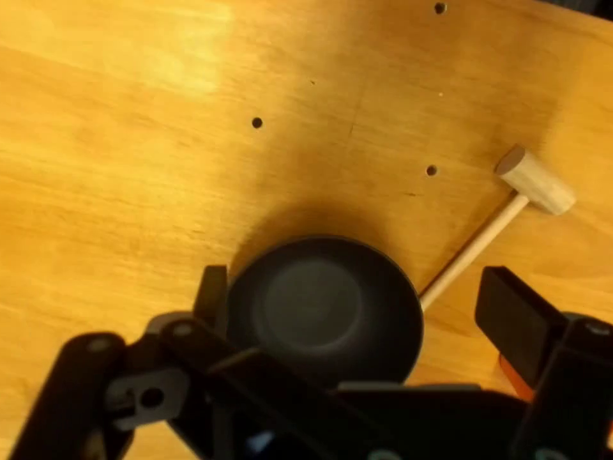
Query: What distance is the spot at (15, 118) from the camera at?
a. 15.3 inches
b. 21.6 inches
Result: a
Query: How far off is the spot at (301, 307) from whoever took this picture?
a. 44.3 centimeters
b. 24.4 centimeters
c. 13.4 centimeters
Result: a
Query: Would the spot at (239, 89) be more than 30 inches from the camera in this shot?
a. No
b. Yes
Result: a
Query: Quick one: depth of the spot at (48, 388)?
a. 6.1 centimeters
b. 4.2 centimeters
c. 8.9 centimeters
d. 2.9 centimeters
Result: c
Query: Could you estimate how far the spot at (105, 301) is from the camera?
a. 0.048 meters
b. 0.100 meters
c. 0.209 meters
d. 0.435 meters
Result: d
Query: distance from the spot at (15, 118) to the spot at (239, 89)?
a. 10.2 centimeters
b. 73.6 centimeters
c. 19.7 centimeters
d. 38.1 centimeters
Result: c
